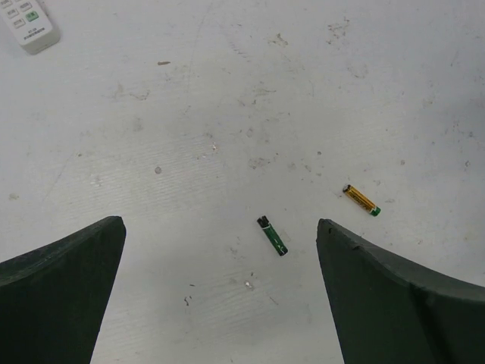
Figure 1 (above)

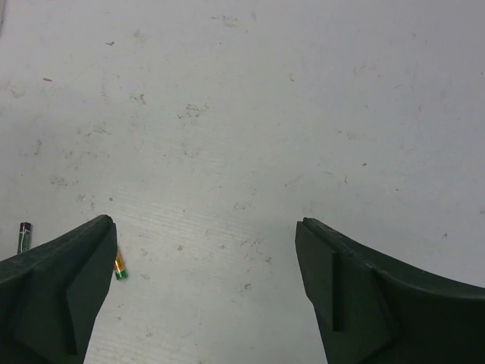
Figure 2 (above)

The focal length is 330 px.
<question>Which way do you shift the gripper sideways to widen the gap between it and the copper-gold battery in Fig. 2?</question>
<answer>right</answer>
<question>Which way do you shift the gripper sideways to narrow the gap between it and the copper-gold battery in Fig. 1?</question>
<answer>right</answer>
